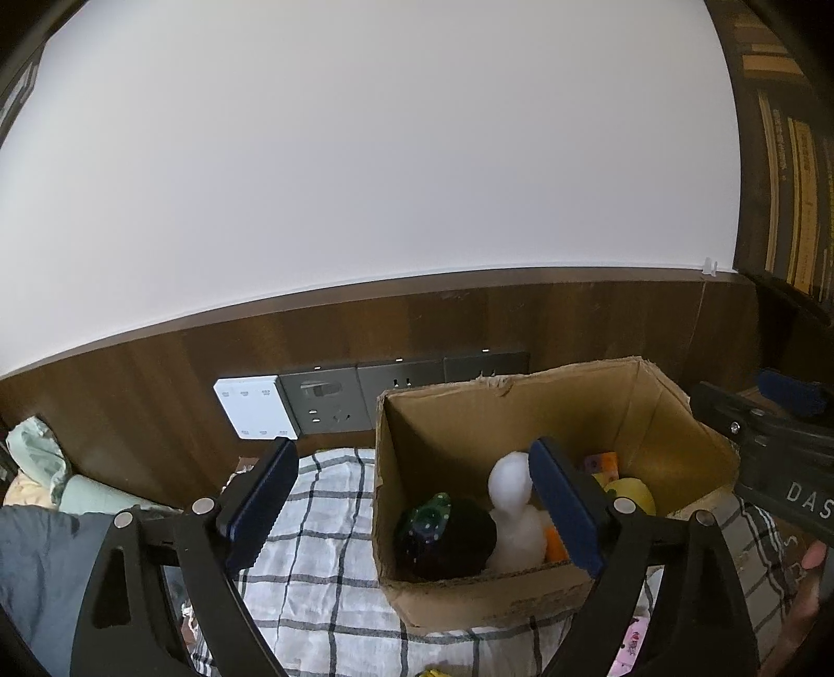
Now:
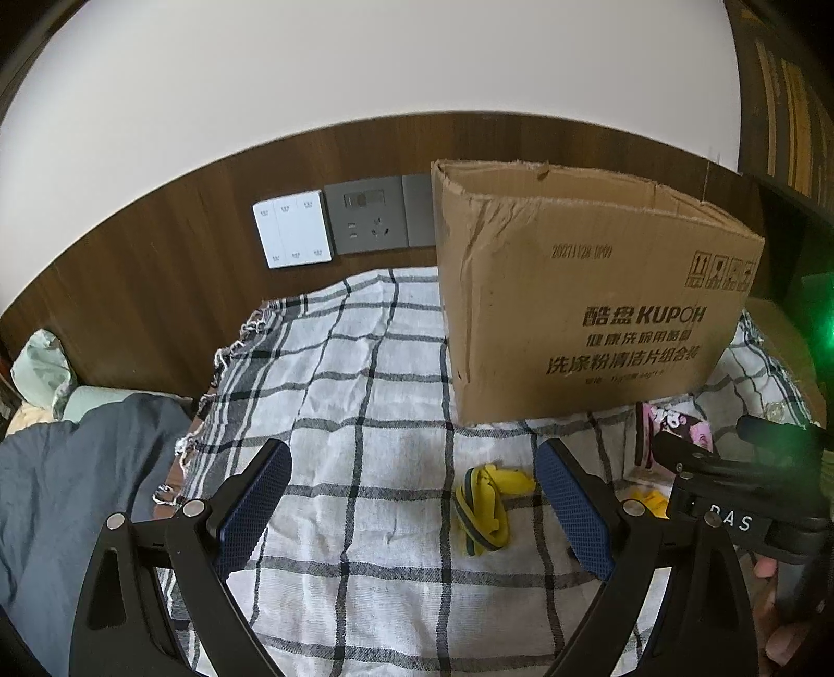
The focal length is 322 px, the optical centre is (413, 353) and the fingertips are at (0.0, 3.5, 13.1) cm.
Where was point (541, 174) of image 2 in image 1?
[503, 392]
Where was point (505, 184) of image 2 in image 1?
[461, 406]
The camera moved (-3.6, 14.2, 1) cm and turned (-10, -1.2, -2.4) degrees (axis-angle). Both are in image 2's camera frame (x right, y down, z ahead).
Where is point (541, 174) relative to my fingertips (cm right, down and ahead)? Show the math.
In image 1: (503, 392)
Lens distortion: too large to triangulate
Depth ≈ 22.5 cm
Right of the camera ≈ 10.7 cm
Down from the camera ≈ -15.1 cm
Offset = (right, down, depth) - fingertips = (10.7, -15.1, 22.5) - (0.0, 3.5, 13.1) = (10.7, -18.6, 9.4) cm
Would the fingertips close on that exact spot? no
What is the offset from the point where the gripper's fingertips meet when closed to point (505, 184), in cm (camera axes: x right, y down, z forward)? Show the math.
In image 1: (461, 406)
Lens distortion: too large to triangulate
Depth ≈ 23.5 cm
Right of the camera ≈ 7.7 cm
Down from the camera ≈ -14.2 cm
Offset = (right, down, depth) - fingertips = (7.7, -14.2, 23.5) - (0.0, 3.5, 13.1) = (7.7, -17.7, 10.4) cm
Would the fingertips close on that exact spot? no
